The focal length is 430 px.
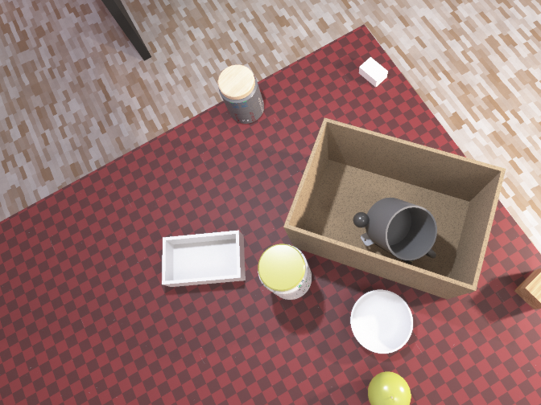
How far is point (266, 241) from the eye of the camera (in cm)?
85.3

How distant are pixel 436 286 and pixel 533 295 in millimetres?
178

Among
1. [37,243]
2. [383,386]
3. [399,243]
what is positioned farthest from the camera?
[37,243]

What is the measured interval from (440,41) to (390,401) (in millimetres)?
1399

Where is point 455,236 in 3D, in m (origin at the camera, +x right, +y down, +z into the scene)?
(0.350, 0.065, 0.799)

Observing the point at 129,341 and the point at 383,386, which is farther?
the point at 129,341

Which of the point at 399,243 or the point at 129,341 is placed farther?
the point at 129,341

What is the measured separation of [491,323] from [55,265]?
0.844m

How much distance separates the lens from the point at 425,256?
79.6 cm

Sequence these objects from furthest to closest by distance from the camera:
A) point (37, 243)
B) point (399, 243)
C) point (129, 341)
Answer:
point (37, 243) → point (129, 341) → point (399, 243)

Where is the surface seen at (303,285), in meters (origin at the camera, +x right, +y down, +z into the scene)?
(0.054, 0.137, 0.709)

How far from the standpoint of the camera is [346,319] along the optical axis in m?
0.788

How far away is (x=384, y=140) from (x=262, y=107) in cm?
31.1

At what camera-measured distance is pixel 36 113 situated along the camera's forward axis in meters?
1.775

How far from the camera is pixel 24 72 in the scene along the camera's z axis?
1.842 metres

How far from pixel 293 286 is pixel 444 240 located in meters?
0.325

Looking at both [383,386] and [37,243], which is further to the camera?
[37,243]

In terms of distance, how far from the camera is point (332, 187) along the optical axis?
862mm

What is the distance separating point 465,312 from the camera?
76.1 centimetres

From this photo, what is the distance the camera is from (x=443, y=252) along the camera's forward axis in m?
0.793

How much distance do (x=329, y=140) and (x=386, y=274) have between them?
0.861 ft

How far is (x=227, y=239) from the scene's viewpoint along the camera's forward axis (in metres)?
0.862

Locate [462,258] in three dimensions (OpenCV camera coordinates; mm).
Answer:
(332, 97, 727)
